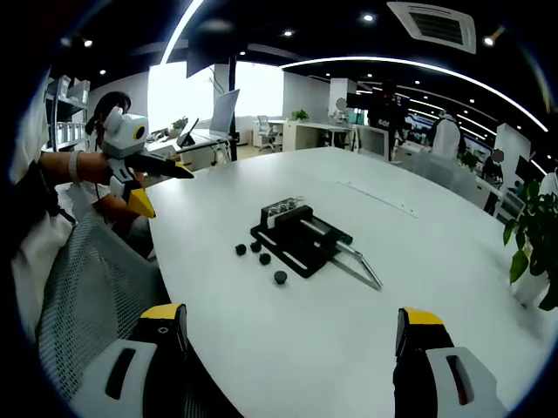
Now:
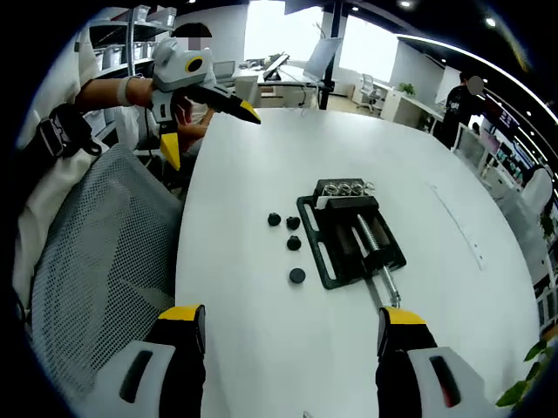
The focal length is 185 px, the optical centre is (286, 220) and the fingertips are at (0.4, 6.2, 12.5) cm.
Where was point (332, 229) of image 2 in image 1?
[287, 237]
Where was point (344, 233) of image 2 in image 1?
[297, 236]
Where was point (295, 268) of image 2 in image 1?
[276, 272]
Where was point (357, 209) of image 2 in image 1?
[298, 216]
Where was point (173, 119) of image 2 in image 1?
[134, 179]
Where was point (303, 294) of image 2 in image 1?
[290, 288]
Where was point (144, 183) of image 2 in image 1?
[120, 248]
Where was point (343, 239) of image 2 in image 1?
[299, 239]
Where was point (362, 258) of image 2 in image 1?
[318, 247]
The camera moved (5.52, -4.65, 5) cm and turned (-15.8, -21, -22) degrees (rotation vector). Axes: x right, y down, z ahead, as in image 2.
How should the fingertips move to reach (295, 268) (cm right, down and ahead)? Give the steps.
Match in image 1: (276, 272)
Lens distortion: small
With the camera's turn undone = (276, 272) rotated by (15.8, 21, 22) degrees = (334, 227)
Shift in y = 227 - 268 = -41 px
Pixels from centre = 227 - 220 = 7 px
Depth = (focal length * move down - pixels from centre * move ahead) / shift = (185 * (-4.65) - 7 * 5) / (-41) = (-860.25 - 35) / (-41) = -895.25 / (-41) = 21.8 cm
Right of the camera ≈ 1.0 cm
Down from the camera ≈ 5.8 cm
From the fingertips = (right, down, depth) - fingertips = (1.0, 5.8, 21.8) - (0.4, 6.2, 12.5) = (0.6, -0.4, 9.3) cm
Between the fingers? no
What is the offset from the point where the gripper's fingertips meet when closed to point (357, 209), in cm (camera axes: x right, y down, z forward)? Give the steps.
Match in image 1: (298, 216)
Lens distortion: small
With the camera's turn undone = (298, 216) rotated by (15.8, 21, 22) degrees = (383, 181)
Shift in y = 181 - 209 = -28 px
Pixels from centre = 181 - 220 = -39 px
Depth = (focal length * move down - pixels from centre * move ahead) / shift = (185 * (-4.65) - (-39) * 5) / (-28) = (-860.25 - (-195)) / (-28) = -665.25 / (-28) = 23.8 cm
Right of the camera ≈ 9.5 cm
Down from the camera ≈ -1.5 cm
From the fingertips = (right, down, depth) - fingertips = (9.5, -1.5, 23.8) - (0.4, 6.2, 12.5) = (9.1, -7.7, 11.3) cm
Between the fingers? no
